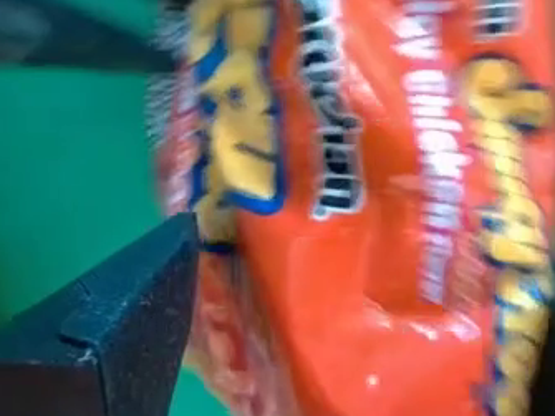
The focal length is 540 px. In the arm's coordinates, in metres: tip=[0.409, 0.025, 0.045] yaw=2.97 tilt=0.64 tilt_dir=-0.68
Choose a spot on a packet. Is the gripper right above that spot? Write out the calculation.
Packet: at (376, 319)
Where the gripper would land: (333, 245)
Gap right in the picture: about 0.021 m
Gap up in the picture: about -0.002 m
Picture right, in the arm's axes = (cos(yaw), sin(yaw)) = (cos(2.97), sin(2.97)) = (-0.985, 0.171)
Picture up, in the arm's axes = (-sin(yaw), cos(yaw)) = (-0.171, -0.985)
Move = gap right * picture right + gap up * picture up = 0.021 * (-0.985, 0.171) + (-0.002) * (-0.171, -0.985) = (-0.020, 0.006) m
Goal = tip + move = (0.409, 0.025) + (-0.020, 0.006) = (0.389, 0.031) m
Length of the move = sqrt((-0.020)^2 + 0.006^2) = 0.021 m
Lined up (within 0.02 m)? 0.021 >= 0.02, so no
